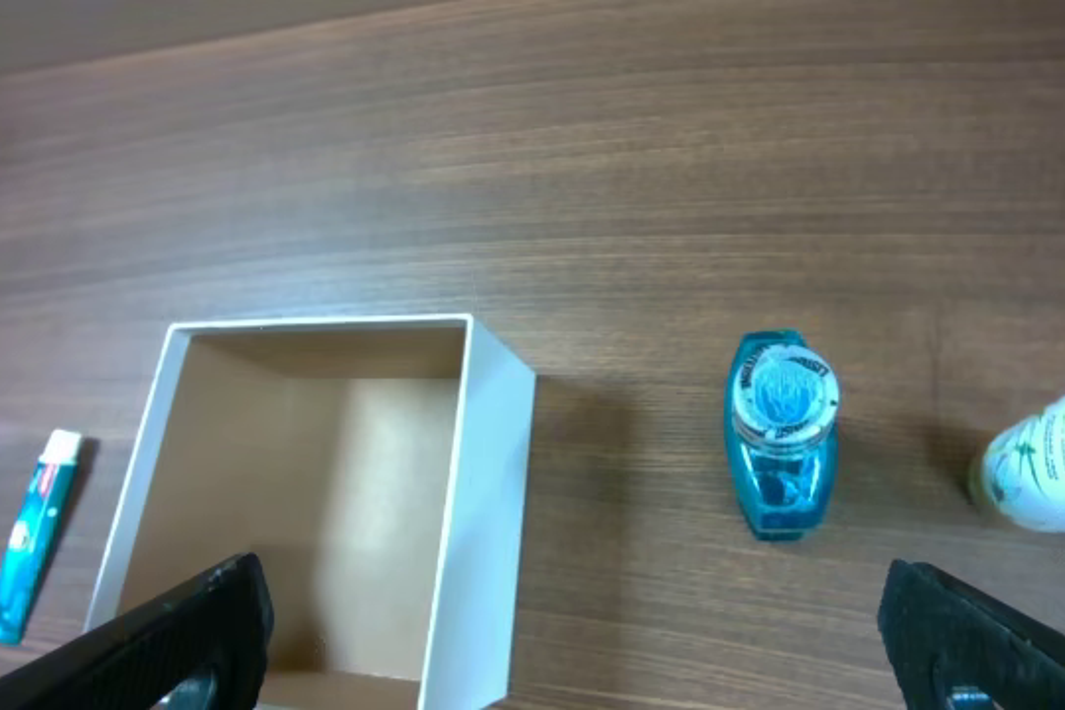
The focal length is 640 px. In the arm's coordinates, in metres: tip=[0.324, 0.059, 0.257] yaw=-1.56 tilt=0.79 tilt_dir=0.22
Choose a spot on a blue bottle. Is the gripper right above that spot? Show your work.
Blue bottle: at (783, 383)
Going straight down, the gripper lands at: (696, 582)
Gap right in the image ~ 0.039 m
Gap up in the image ~ 0.058 m
Image right, in the arm's axes = (cos(yaw), sin(yaw)) = (cos(-1.56), sin(-1.56)) = (0.011, -1.000)
Image up, in the arm's axes = (-sin(yaw), cos(yaw)) = (1.000, 0.011)
Move = gap right * image right + gap up * image up = 0.039 * (0.011, -1.000) + 0.058 * (1.000, 0.011) = (0.058, -0.038) m
Goal = tip + move = (0.324, 0.059) + (0.058, -0.038) = (0.382, 0.021) m
Distance to move = sqrt(0.058**2 + (-0.038)**2) = 0.069 m
Lined up (within 0.02 m)? 0.069 >= 0.02, so no
